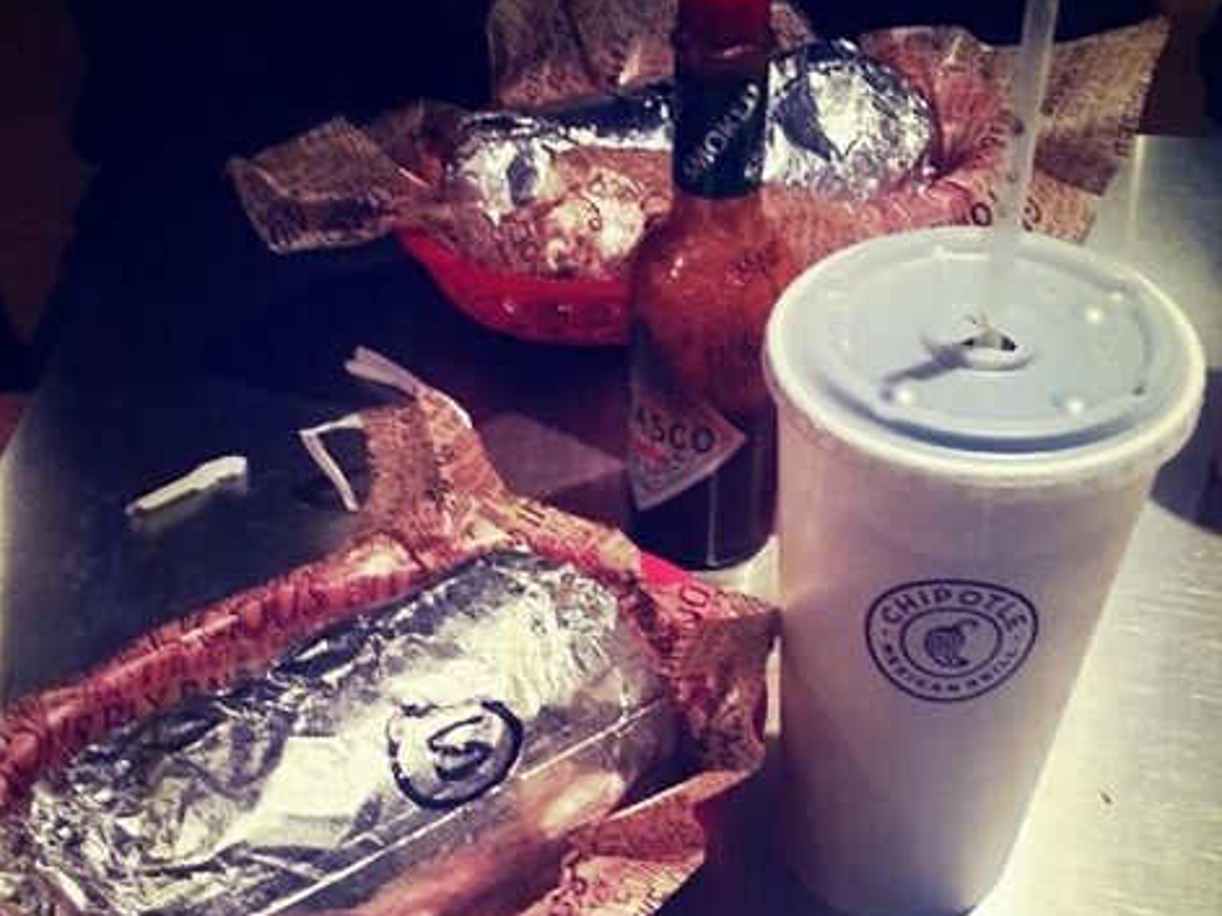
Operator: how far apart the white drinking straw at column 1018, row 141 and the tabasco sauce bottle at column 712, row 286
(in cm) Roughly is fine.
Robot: roughly 15 cm
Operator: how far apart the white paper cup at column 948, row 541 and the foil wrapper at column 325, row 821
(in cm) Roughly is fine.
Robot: roughly 16 cm
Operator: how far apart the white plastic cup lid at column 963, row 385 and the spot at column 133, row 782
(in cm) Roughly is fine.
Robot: roughly 21 cm
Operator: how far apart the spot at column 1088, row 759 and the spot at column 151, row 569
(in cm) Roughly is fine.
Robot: roughly 28 cm
